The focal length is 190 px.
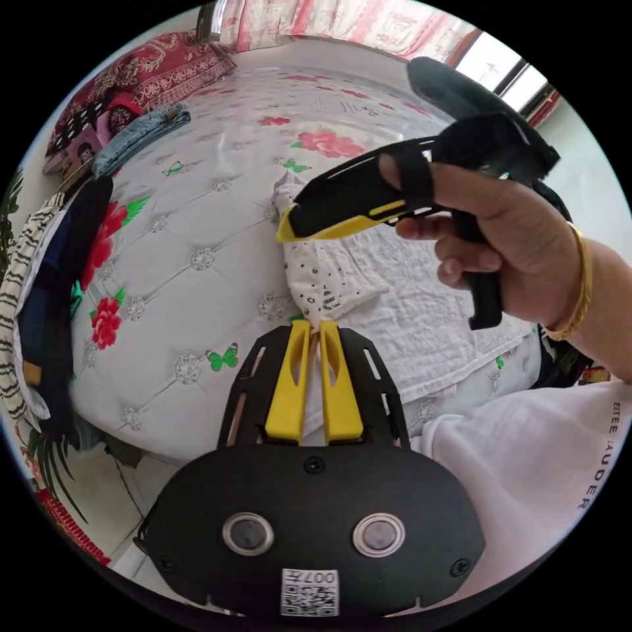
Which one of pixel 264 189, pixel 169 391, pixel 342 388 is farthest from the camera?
pixel 264 189

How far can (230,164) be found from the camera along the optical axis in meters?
0.255

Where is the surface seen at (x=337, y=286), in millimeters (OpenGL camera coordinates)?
(24, 42, -224)

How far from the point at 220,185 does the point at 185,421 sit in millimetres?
359

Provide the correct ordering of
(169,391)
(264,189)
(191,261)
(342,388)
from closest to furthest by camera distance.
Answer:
1. (342,388)
2. (169,391)
3. (191,261)
4. (264,189)

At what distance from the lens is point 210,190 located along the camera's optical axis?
0.236 m

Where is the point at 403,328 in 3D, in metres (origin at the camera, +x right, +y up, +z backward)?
(0.117, -0.011, -0.236)

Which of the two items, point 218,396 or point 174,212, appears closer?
point 218,396

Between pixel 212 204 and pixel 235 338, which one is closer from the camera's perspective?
pixel 235 338

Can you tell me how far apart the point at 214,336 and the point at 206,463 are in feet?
0.588

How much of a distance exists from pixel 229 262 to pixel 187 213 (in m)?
0.132

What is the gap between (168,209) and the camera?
21.7 cm

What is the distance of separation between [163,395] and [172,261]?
0.179m

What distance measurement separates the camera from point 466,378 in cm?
23.7

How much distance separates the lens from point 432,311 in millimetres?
247

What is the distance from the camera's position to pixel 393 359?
22.4cm

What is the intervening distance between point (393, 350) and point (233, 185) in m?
0.358

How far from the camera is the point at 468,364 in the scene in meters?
0.243

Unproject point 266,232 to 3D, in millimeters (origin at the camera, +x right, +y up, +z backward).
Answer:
(-71, 122, -235)

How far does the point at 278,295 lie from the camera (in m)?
0.221

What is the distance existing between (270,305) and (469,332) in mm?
322

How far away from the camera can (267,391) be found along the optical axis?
2.91 inches

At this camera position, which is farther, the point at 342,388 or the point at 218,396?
the point at 218,396
